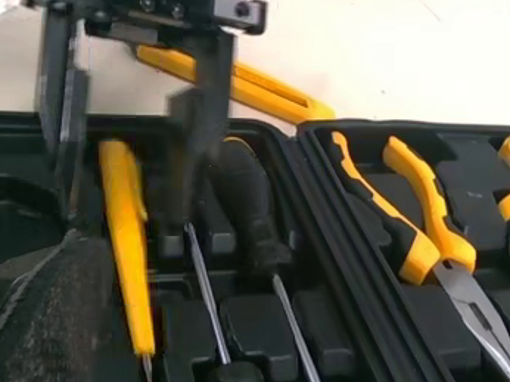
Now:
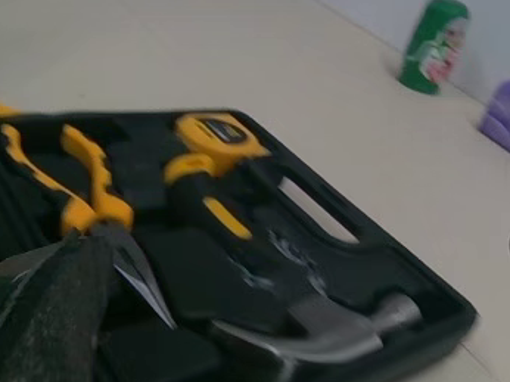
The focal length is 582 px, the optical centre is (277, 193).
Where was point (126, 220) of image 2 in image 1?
[470, 265]
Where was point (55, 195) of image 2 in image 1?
[395, 225]
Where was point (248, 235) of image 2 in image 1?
out of view
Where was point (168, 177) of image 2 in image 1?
[507, 214]
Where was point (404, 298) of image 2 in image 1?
out of view
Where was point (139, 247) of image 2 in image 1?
[491, 304]
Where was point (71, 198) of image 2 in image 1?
[413, 230]
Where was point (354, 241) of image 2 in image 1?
out of view
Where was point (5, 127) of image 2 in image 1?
[336, 135]
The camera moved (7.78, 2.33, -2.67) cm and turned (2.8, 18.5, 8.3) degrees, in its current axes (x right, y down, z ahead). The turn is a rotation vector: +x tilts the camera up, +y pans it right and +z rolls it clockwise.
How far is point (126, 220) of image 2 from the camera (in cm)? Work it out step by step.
Same point in image 1: (470, 265)
Lens distortion: small
Corrected for the turn = (470, 265) rotated by (-2.8, -18.5, -8.3) degrees = (286, 275)
Disparity in x = 286 − 126 = 160 px
Pixels from centre = 286 − 277 = 9 px
Depth = (focal length × move right − pixels from centre × move ahead) / disparity = (582 × 7.78 − 9 × (-2.67)) / 160 = (4527.96 − (-24.03)) / 160 = 4551.99 / 160 = 28.4 cm
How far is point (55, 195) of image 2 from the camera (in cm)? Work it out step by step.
Same point in image 1: (395, 225)
Lens distortion: small
Corrected for the turn = (395, 225) rotated by (-2.8, -18.5, -8.3) degrees = (211, 250)
Disparity in x = 211 − 55 = 156 px
Pixels from centre = 211 − 277 = -66 px
Depth = (focal length × move right − pixels from centre × move ahead) / disparity = (582 × 7.78 − (-66) × (-2.67)) / 156 = (4527.96 − 176.22) / 156 = 4351.74 / 156 = 27.9 cm
